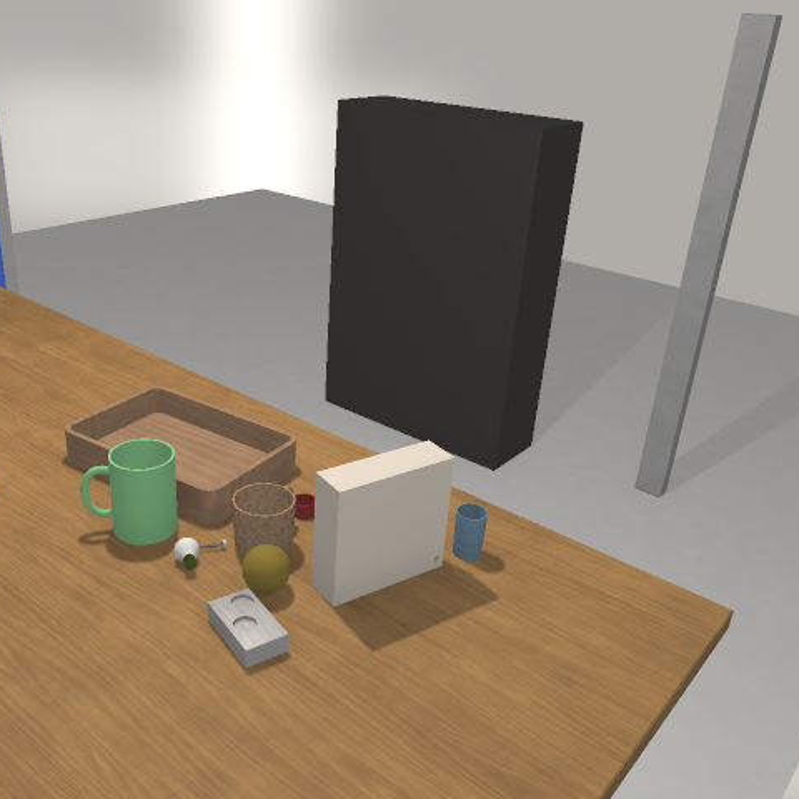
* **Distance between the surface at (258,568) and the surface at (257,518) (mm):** 72
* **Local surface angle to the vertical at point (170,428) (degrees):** 90
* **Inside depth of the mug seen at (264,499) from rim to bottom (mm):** 61
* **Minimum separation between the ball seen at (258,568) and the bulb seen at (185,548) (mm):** 60
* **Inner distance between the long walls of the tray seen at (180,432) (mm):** 182
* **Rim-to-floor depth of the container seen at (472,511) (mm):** 60
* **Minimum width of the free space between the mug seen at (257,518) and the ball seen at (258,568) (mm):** 19
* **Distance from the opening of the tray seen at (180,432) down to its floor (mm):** 43
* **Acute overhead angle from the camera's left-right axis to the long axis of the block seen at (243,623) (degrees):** 53
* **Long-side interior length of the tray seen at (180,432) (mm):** 276
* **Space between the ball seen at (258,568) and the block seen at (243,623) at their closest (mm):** 6
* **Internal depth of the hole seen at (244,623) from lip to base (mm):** 5
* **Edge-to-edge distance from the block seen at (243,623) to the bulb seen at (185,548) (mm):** 79
